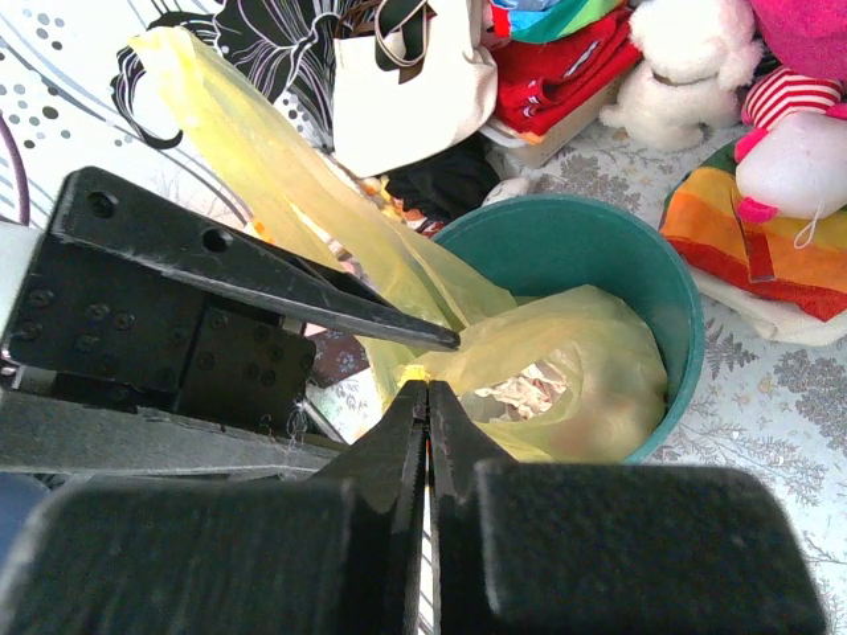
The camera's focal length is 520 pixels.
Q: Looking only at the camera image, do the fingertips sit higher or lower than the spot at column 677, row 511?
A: higher
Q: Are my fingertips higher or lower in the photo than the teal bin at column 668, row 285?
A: lower
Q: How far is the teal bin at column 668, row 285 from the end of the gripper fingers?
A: roughly 30.2 cm
